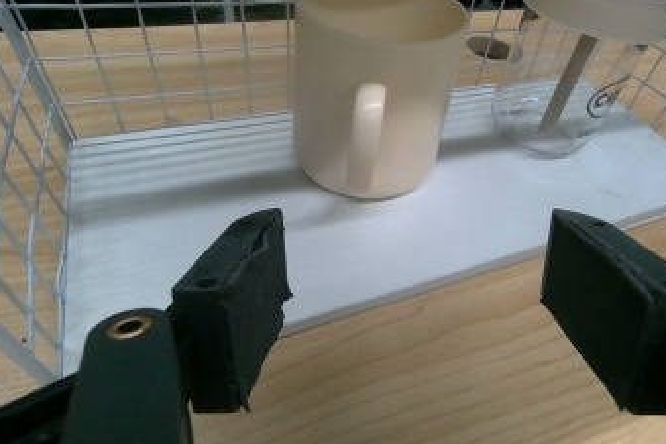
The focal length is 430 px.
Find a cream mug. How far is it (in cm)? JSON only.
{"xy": [376, 81], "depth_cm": 17.9}
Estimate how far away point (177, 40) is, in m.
0.358
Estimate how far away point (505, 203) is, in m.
0.249
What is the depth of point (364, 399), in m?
0.180
